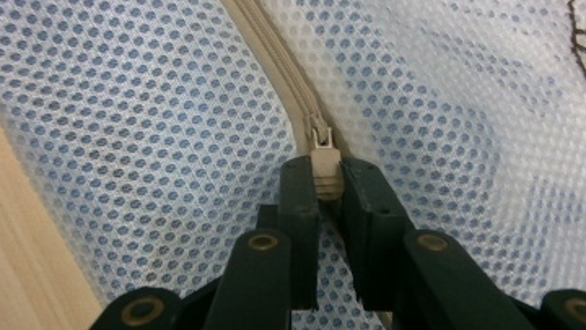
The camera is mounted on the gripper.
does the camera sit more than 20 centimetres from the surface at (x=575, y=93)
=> No.
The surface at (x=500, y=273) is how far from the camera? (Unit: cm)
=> 11.1 centimetres.
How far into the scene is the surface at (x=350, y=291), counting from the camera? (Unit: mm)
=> 99 millimetres.
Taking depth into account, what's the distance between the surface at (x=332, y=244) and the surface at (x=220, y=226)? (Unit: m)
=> 0.032 metres.
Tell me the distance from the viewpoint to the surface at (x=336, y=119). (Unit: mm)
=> 117 millimetres.
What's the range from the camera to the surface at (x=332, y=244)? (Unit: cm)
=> 9.9 centimetres.
